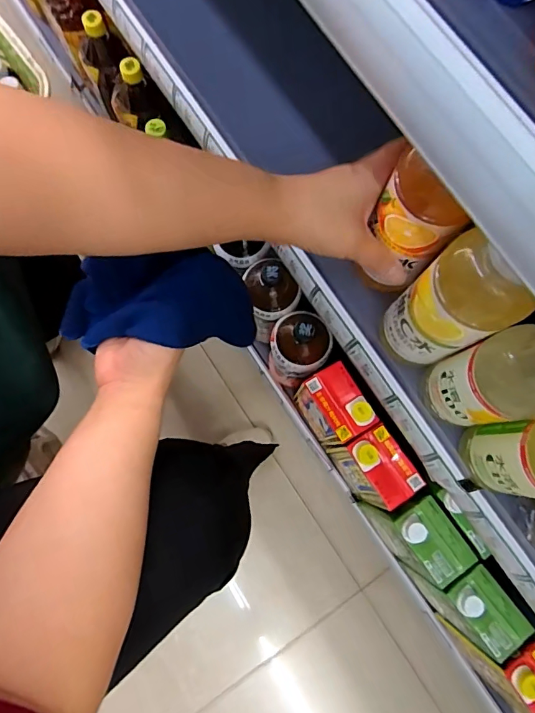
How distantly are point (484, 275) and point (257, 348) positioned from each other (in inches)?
20.45

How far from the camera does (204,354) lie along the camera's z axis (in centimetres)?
90.1

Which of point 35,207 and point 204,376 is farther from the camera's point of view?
point 204,376

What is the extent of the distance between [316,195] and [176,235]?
104 millimetres

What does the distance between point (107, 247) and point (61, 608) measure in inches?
8.84

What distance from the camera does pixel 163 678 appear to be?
2.568 ft

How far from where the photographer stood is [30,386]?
542mm

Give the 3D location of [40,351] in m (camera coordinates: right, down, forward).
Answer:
(-0.290, -0.007, 0.571)

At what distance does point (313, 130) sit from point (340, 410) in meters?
0.345

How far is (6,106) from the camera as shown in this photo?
225mm

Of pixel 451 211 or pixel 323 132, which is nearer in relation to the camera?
pixel 451 211

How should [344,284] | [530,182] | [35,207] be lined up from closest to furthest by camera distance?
[530,182], [35,207], [344,284]

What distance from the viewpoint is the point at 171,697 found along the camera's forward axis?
769 millimetres

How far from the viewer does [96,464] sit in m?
0.310

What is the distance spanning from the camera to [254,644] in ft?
2.603

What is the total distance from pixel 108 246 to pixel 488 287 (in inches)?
9.53

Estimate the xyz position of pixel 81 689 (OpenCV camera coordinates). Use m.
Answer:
(-0.106, 0.190, 0.255)

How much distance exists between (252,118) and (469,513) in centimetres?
50.0

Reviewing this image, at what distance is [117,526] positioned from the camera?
0.293 metres

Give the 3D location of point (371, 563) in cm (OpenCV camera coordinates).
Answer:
(18.8, 37.6, 81.5)

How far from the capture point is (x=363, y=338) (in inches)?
16.98

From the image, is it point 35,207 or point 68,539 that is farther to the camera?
point 68,539

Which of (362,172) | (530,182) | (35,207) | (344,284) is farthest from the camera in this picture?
(344,284)
